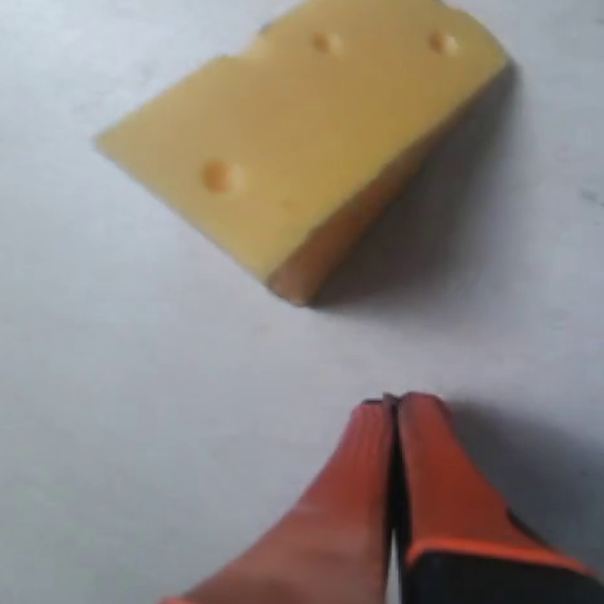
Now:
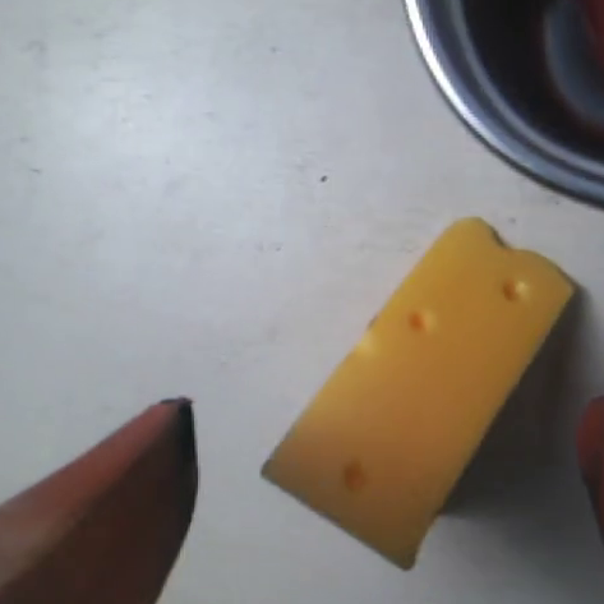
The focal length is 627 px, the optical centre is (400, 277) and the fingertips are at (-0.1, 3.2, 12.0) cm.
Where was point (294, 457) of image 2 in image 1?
[138, 138]
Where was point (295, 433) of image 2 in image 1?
[143, 114]
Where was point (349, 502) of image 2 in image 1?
[205, 201]
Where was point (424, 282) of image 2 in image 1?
[336, 3]
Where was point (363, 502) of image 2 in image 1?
[223, 204]
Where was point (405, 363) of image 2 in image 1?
[296, 80]
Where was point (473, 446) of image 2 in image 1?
[368, 177]
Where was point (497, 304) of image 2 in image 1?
[421, 52]
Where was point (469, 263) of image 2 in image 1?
out of view
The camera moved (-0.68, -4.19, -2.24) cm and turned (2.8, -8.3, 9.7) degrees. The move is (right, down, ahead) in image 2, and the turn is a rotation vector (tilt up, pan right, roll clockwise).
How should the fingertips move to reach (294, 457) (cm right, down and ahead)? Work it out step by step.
Match in image 1: (138, 138)
Lens distortion: small
Corrected for the turn = (138, 138) rotated by (-2.8, 8.3, -9.7) degrees = (225, 212)
Shift in y = 212 - 457 = -245 px
Pixels from centre = 212 - 277 = -65 px
Depth = (focal length × move down - pixels from centre × move ahead) / shift = (627 × (-4.19) - (-65) × (-2.24)) / (-245) = (-2627.13 - 145.6) / (-245) = -2772.73 / (-245) = 11.3 cm
Right of the camera = (x - centre x) × depth / focal length = (294 - 400) × 11.3 / 627 = -1.9 cm
Down from the camera = (y - centre y) × depth / focal length = (457 - 277) × 11.3 / 627 = 3.2 cm
From the fingertips = (right, down, depth) - fingertips = (-1.9, 3.2, 11.3) - (-0.1, 3.2, 12.0) = (-1.8, 0.0, -0.7) cm
If I closed now, would that point be between the fingertips? yes
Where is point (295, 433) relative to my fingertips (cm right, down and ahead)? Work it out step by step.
Match in image 1: (143, 114)
Lens distortion: small
Corrected for the turn = (143, 114) rotated by (-2.8, 8.3, -9.7) degrees = (226, 189)
Shift in y = 189 - 433 = -244 px
Pixels from centre = 189 - 277 = -88 px
Depth = (focal length × move down - pixels from centre × move ahead) / shift = (627 × (-4.19) - (-88) × (-2.24)) / (-244) = (-2627.13 - 197.12) / (-244) = -2824.25 / (-244) = 11.6 cm
Right of the camera = (x - centre x) × depth / focal length = (295 - 400) × 11.6 / 627 = -1.9 cm
Down from the camera = (y - centre y) × depth / focal length = (433 - 277) × 11.6 / 627 = 2.9 cm
From the fingertips = (right, down, depth) - fingertips = (-1.9, 2.9, 11.6) - (-0.1, 3.2, 12.0) = (-1.8, -0.3, -0.4) cm
If I closed now, would that point be between the fingertips? yes
